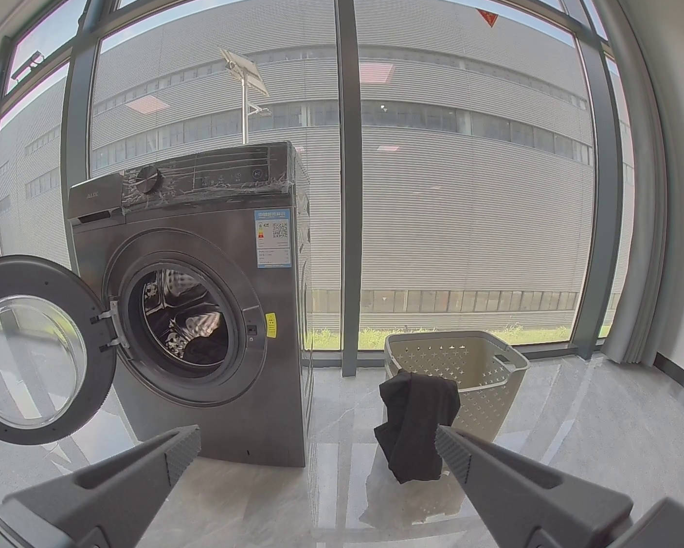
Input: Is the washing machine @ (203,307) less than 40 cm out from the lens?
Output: No.
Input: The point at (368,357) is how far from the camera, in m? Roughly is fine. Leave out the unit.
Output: 1.19
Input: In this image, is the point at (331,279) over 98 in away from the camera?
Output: No.
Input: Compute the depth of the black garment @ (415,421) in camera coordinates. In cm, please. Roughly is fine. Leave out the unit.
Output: 50
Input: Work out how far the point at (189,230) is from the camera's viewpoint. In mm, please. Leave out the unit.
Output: 451
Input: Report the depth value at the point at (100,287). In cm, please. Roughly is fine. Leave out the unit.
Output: 47
